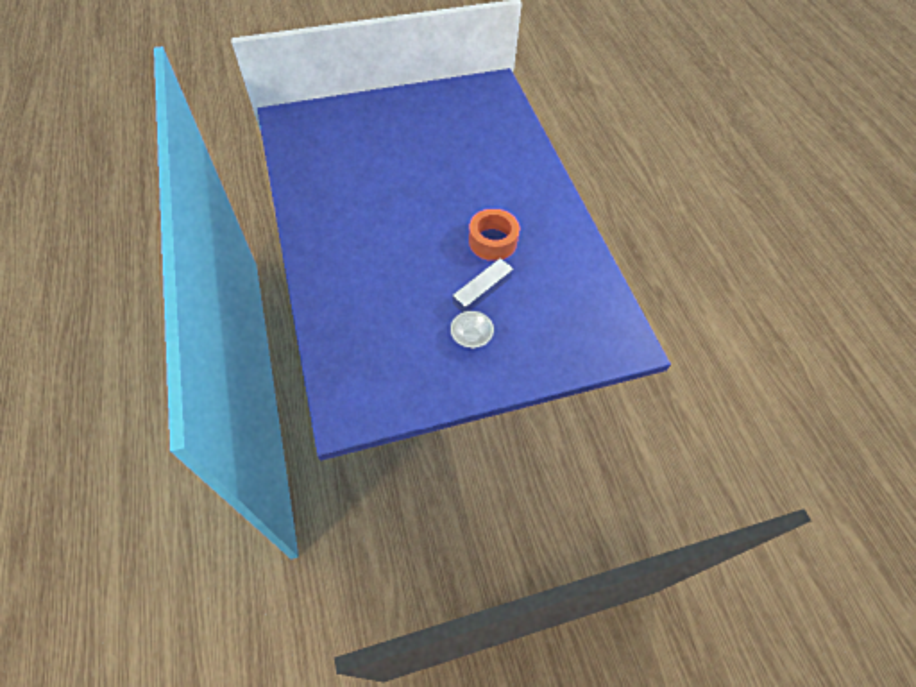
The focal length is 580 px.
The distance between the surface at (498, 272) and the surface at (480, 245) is 7.9 cm.
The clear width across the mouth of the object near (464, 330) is 7.8 cm.
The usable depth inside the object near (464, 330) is 2.0 cm.
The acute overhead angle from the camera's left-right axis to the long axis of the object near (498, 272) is 44°.
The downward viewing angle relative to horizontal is 59°.
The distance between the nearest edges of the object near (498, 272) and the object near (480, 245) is 2.1 cm.
